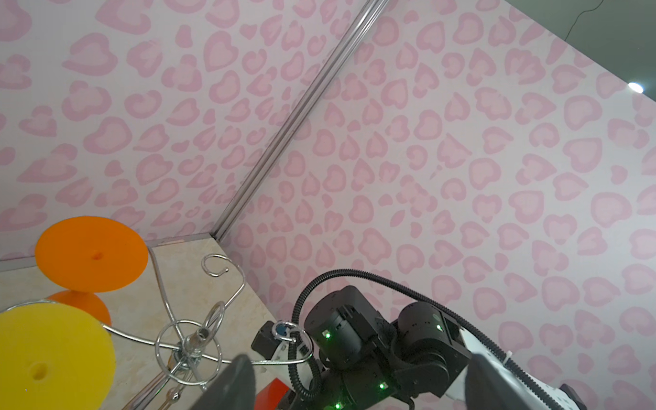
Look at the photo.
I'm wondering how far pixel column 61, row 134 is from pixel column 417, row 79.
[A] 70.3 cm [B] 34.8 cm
[A] 70.3 cm
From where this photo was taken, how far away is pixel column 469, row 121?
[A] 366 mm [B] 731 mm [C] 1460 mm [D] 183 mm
[B] 731 mm
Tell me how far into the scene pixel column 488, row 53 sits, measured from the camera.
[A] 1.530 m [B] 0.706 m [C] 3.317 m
[B] 0.706 m
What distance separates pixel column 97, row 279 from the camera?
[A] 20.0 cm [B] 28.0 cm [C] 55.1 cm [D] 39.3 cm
[B] 28.0 cm
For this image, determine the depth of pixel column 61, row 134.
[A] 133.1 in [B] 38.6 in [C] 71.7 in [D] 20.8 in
[D] 20.8 in
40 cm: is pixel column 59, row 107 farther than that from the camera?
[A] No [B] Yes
[B] Yes
